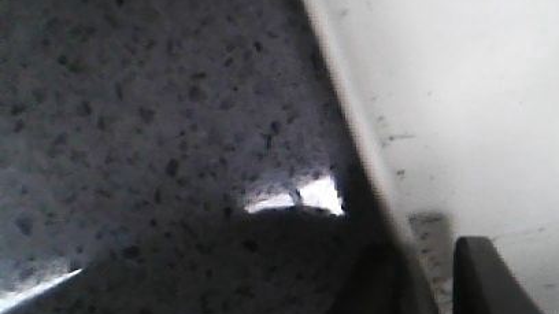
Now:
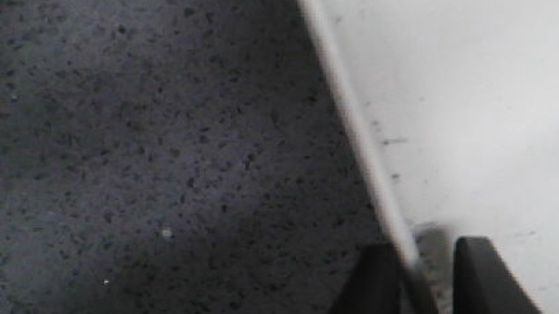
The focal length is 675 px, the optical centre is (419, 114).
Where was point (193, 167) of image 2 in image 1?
[178, 147]
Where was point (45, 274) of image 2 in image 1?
out of view
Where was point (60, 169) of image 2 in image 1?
out of view
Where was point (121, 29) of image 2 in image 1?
out of view
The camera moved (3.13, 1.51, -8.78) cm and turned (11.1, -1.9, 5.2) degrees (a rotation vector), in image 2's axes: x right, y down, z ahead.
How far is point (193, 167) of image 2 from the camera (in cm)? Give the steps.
In image 1: (178, 147)
Lens distortion: small
Without the rotation = (178, 147) rotated by (-11.1, 1.9, -5.2) degrees = (206, 301)
Shift in y = 301 - 167 = 134 px
Pixels from centre = 301 - 114 = 187 px
Depth = (focal length × move down - pixels from centre × move ahead) / shift = (675 × 1.51 - 187 × (-8.78)) / 134 = (1019.25 - (-1641.86)) / 134 = 2661.11 / 134 = 19.9 cm
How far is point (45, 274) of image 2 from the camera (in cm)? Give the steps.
In image 1: out of view, so can't triangulate
Estimated depth ≈ 18.5 cm
